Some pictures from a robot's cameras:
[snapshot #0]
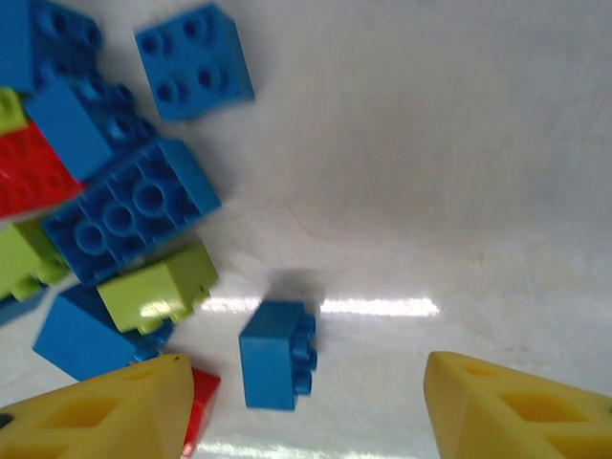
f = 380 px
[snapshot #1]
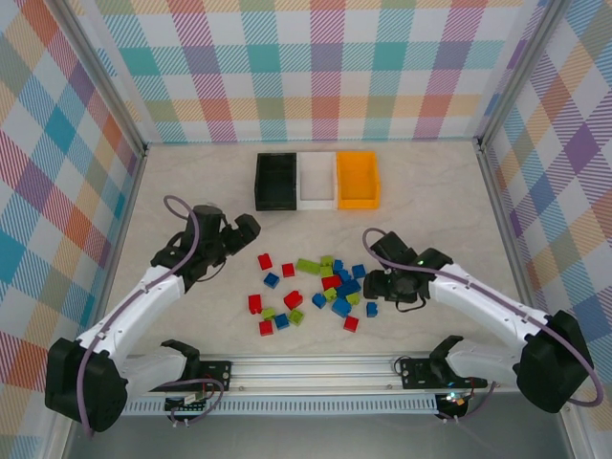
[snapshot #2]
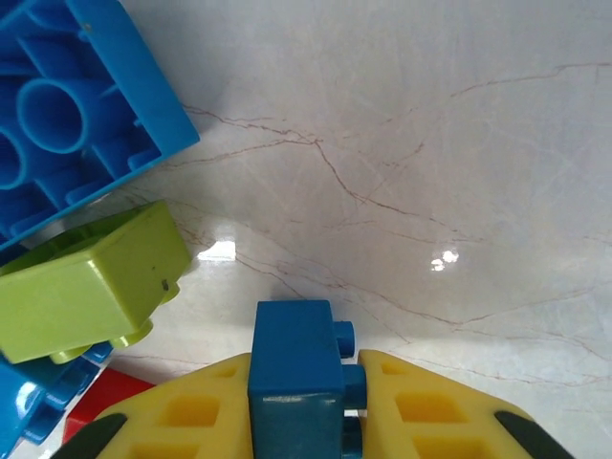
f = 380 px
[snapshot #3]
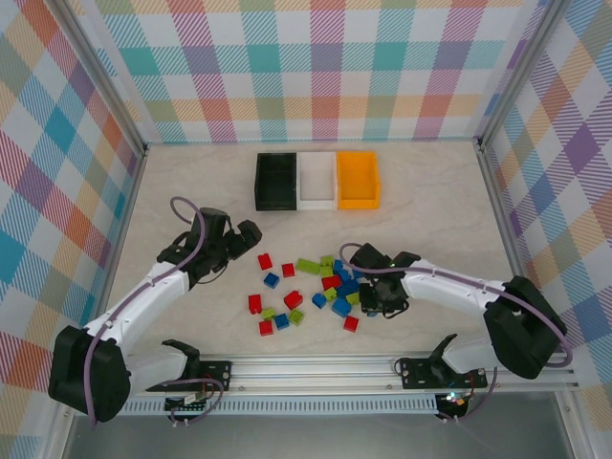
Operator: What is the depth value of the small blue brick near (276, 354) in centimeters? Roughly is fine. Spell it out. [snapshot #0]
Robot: Thirteen centimetres
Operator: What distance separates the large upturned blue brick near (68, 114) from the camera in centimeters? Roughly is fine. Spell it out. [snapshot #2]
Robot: Seven centimetres
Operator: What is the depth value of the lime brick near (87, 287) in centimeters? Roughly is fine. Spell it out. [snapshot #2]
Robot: Seven centimetres
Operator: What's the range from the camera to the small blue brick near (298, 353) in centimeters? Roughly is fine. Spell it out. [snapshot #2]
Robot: Eight centimetres
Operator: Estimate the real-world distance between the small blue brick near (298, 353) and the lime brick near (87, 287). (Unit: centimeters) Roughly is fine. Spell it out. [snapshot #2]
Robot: Four centimetres
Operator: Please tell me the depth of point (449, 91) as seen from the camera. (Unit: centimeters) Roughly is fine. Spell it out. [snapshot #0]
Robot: Thirteen centimetres
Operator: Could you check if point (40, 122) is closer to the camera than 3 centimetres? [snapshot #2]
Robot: No
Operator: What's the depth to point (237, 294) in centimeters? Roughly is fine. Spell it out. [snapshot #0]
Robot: Seventeen centimetres
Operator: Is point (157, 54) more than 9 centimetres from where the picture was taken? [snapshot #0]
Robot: Yes
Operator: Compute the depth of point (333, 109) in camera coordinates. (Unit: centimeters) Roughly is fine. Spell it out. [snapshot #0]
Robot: Fourteen centimetres
